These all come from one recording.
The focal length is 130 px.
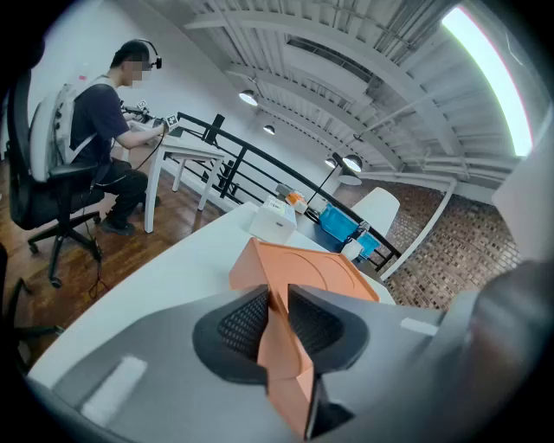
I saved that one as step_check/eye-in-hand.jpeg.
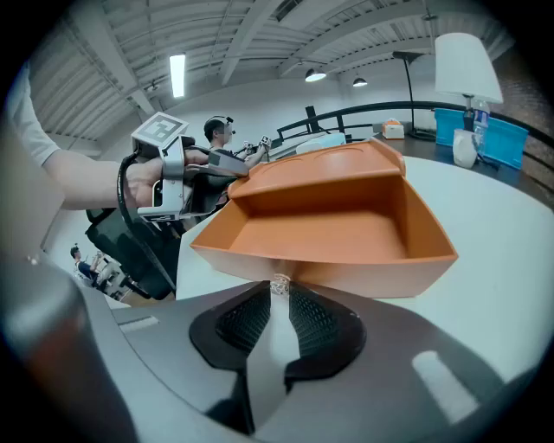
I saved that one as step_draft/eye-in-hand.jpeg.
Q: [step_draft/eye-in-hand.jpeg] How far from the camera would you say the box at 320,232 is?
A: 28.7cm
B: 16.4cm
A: B: 16.4cm
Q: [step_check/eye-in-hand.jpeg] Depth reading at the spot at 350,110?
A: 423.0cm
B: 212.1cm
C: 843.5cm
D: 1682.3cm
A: B: 212.1cm
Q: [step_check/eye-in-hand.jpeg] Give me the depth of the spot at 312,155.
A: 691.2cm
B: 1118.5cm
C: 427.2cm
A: C: 427.2cm
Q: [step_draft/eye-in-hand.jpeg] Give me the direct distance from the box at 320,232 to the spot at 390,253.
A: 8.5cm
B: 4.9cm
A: A: 8.5cm
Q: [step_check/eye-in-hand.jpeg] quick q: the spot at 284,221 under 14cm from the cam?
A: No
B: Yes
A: A: No
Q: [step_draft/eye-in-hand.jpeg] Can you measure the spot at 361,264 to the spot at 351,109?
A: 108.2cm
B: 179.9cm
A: B: 179.9cm
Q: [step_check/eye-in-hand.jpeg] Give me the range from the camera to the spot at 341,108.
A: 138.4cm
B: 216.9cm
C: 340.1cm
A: B: 216.9cm
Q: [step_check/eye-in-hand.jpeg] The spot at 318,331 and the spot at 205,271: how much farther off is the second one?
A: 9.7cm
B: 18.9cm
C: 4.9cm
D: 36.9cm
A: A: 9.7cm
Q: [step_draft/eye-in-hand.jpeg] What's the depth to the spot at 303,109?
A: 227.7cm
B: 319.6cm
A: B: 319.6cm
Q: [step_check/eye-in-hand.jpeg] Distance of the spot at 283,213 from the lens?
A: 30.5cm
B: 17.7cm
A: A: 30.5cm
